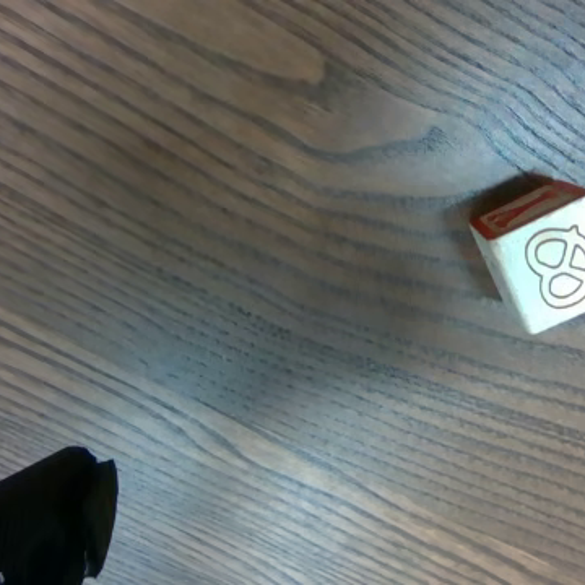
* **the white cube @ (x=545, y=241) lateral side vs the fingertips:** Right.
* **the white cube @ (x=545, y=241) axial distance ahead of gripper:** 6.0 cm.
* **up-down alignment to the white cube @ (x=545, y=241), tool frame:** Up: 2.4 cm.
